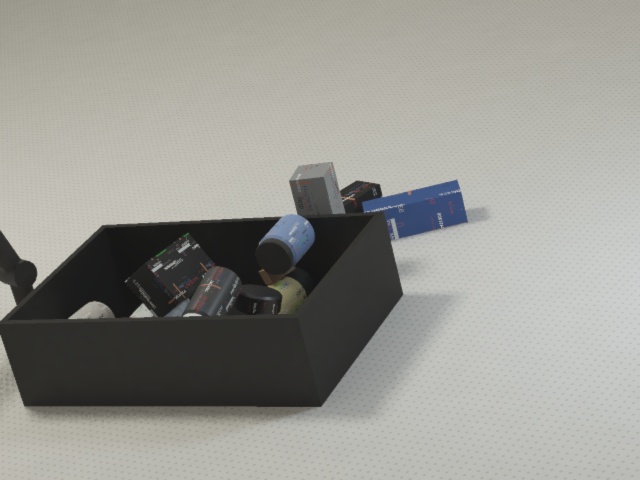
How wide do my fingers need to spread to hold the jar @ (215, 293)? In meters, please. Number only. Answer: 0.07
